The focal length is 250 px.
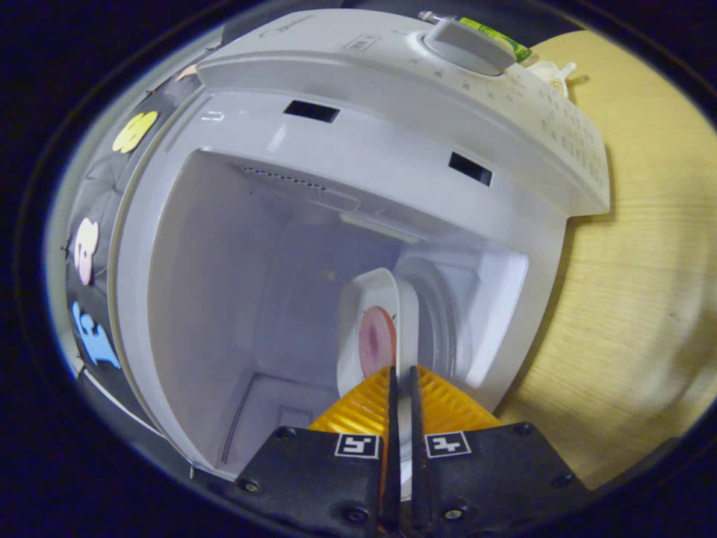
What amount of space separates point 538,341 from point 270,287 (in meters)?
0.37

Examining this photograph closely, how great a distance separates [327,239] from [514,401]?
0.34 metres

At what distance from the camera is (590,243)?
0.10 m

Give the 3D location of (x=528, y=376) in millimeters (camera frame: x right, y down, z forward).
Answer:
(110, 83, 115)

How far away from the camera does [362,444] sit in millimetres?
54

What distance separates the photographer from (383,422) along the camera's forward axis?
0.242ft

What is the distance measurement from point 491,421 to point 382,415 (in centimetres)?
4.5

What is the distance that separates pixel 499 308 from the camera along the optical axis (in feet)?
0.39

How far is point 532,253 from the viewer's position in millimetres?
108

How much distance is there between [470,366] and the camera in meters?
0.13

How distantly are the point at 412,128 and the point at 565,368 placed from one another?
0.561 feet

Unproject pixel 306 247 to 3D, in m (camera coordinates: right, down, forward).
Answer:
(-0.082, -0.038, 0.373)

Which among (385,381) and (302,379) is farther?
(302,379)

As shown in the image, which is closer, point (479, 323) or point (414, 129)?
point (414, 129)

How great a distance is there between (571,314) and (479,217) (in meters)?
0.09

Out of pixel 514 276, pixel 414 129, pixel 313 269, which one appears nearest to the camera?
pixel 414 129

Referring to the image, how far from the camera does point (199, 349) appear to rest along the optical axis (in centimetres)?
18.4

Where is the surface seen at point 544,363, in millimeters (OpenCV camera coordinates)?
(115, 69, 107)

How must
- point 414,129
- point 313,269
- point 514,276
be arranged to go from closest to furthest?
point 414,129, point 514,276, point 313,269

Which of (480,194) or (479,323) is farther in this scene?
(479,323)

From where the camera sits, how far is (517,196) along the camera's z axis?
10.3 cm

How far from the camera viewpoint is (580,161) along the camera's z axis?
2.56 inches

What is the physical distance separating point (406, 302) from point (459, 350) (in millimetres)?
54
